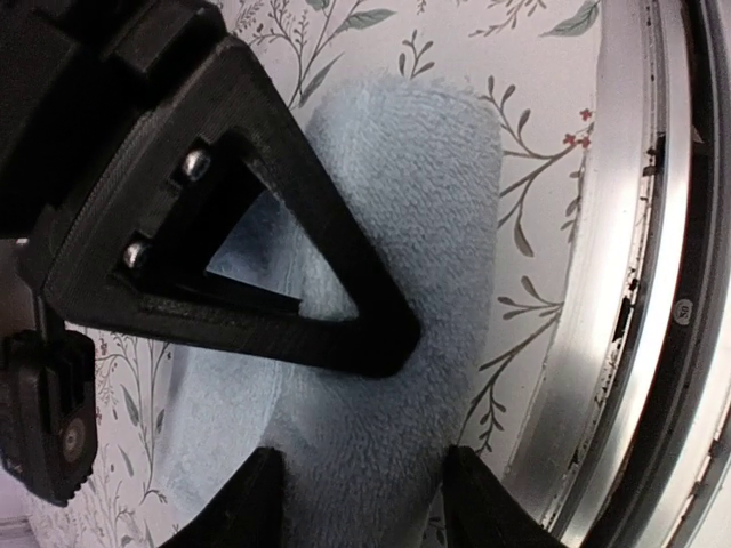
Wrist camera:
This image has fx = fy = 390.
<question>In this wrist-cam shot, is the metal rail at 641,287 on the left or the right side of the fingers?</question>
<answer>right</answer>
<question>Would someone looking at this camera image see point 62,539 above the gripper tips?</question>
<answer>no</answer>
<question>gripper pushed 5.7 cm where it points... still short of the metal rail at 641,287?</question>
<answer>no</answer>
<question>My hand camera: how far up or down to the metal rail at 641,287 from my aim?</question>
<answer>3.7 cm up</answer>
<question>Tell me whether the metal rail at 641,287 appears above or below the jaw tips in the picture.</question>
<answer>above</answer>
